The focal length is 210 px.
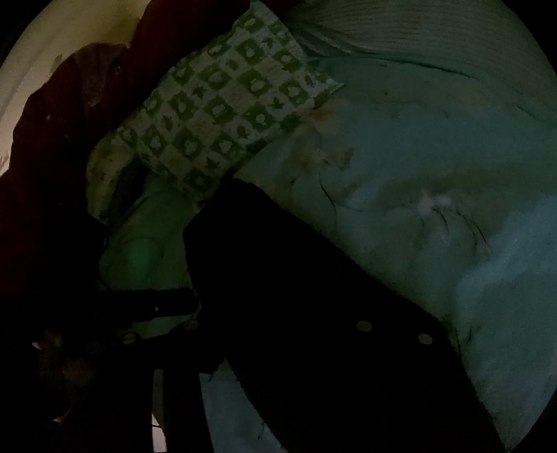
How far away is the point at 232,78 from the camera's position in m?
0.257

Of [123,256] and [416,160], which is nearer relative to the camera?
[416,160]

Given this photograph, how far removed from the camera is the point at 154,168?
0.313 metres

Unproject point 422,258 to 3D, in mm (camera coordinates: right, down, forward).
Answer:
(124, 23, 153)

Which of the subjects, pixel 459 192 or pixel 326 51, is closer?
pixel 459 192

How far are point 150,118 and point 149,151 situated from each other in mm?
56

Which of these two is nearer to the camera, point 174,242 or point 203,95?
point 203,95

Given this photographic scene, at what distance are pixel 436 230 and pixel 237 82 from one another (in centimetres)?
31.8

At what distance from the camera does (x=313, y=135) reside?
0.867ft

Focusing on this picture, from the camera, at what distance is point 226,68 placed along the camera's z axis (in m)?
0.247

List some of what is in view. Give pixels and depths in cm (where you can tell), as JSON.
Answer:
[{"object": "pants", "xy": [313, 272]}, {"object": "dark red blanket", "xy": [70, 122]}, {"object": "green-and-white checked pillow", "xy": [226, 104], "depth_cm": 27.7}]

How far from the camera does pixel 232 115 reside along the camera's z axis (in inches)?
11.35

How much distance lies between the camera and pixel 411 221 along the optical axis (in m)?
0.167

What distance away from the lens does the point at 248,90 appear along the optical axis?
0.887 ft

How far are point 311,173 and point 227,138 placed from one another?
152mm

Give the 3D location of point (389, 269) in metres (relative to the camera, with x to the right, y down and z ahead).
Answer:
(0.099, 0.034, 0.170)

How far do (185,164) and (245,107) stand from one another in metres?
0.129

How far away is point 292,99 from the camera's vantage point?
0.947 feet
